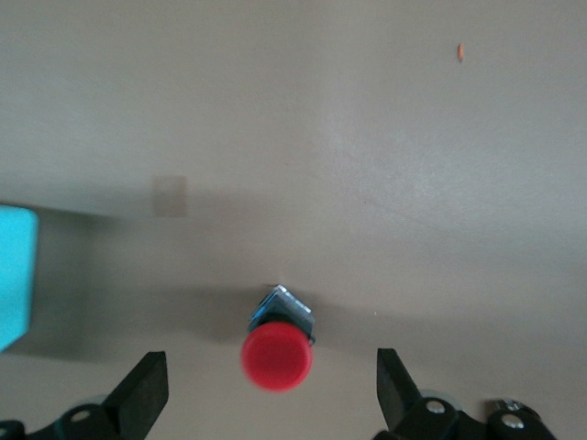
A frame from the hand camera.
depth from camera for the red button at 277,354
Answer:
Roughly 189 millimeters
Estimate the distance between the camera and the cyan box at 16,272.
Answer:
Roughly 231 millimeters
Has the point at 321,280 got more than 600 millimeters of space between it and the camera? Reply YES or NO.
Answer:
NO
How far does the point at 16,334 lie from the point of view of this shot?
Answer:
Roughly 241 millimeters
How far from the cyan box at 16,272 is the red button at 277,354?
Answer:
Roughly 183 millimeters
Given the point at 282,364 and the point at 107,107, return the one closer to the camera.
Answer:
The point at 282,364
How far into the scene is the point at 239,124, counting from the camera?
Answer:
Roughly 250 millimeters
